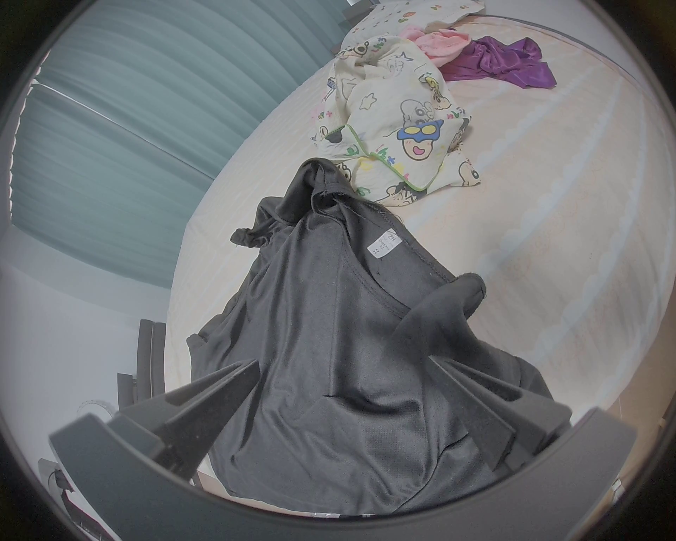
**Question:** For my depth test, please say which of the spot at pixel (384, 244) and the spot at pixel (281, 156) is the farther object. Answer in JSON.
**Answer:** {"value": "spot at pixel (281, 156)"}

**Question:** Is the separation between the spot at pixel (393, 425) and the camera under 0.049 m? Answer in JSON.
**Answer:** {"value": false}

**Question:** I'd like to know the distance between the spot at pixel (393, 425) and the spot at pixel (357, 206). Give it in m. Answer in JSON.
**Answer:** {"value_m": 0.208}

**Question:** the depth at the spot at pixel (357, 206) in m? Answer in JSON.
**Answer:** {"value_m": 0.192}

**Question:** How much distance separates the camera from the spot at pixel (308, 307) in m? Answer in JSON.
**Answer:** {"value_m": 0.203}

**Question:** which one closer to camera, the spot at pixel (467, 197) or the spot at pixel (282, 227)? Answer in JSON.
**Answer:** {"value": "spot at pixel (467, 197)"}

